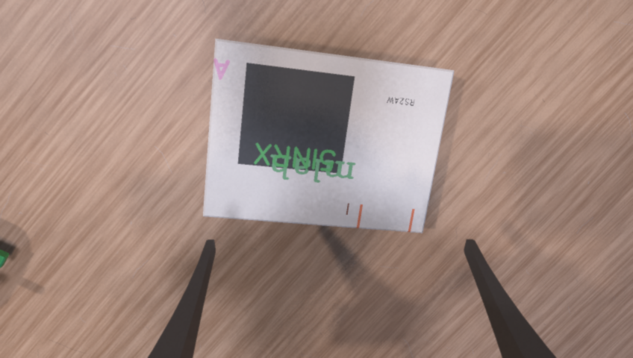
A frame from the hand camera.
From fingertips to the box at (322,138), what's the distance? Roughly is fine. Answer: The box is 6 cm away.
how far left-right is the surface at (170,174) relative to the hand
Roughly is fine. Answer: That's 7 cm left.
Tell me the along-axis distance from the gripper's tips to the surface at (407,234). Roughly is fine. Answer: Still 7 cm.
